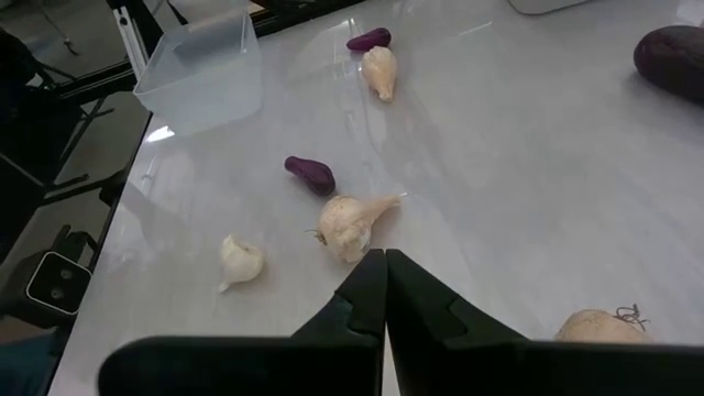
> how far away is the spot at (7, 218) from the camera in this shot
The depth is 184 cm.
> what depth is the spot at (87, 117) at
264 cm, roughly.
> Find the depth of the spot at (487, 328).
6 cm or so.
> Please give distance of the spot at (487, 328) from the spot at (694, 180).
Around 26 cm.
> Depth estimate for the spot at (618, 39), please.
Roughly 34 cm.
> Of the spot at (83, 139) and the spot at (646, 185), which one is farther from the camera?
The spot at (83, 139) is deeper.
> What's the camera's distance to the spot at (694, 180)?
Close to 23 cm.
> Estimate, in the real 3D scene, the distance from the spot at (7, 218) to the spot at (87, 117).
Around 109 cm.
